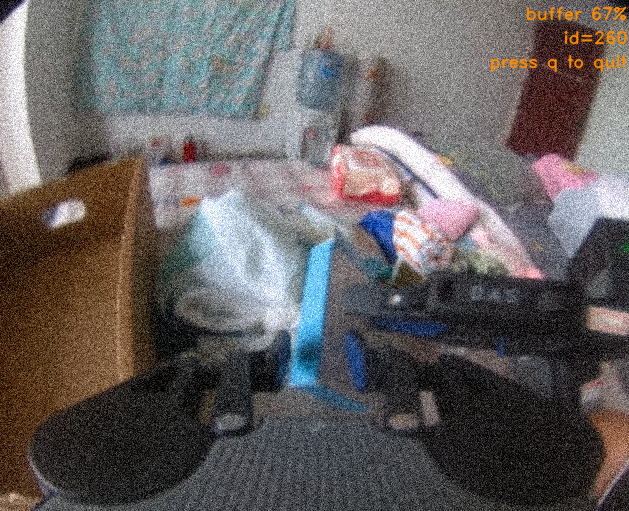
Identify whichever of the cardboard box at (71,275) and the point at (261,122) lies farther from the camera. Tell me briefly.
Probably the point at (261,122).
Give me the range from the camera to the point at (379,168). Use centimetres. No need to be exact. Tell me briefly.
Roughly 54 cm.
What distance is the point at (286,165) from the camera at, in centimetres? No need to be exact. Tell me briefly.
Its depth is about 63 cm.
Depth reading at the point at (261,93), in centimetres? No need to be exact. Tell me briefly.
The depth is 164 cm.
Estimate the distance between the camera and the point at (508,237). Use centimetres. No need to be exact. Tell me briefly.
42 cm or so.
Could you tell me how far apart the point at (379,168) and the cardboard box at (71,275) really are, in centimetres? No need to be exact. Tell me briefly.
56 cm
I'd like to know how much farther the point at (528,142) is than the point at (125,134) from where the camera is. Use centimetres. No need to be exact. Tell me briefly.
72 cm behind.
